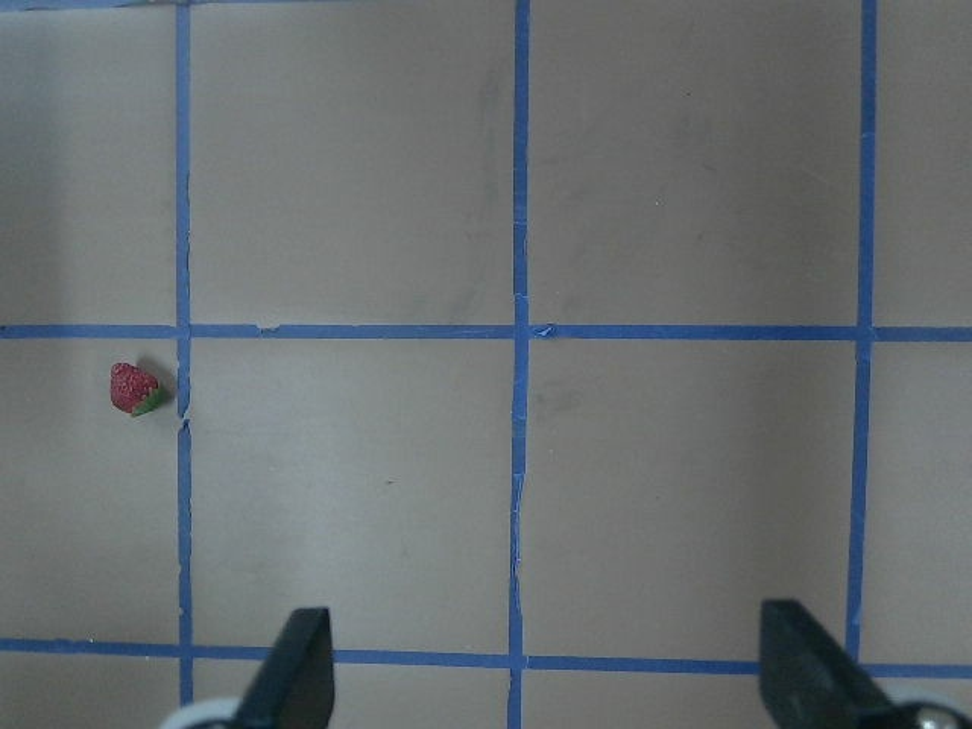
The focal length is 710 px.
> How far is the small red strawberry laterally from where the fingertips are? Roughly is fine. Tell me briefly.
Close to 258 mm to the left.
> Distance the end effector must still advance to come level with the small red strawberry? Roughly is fine. Tell me briefly.
327 mm.
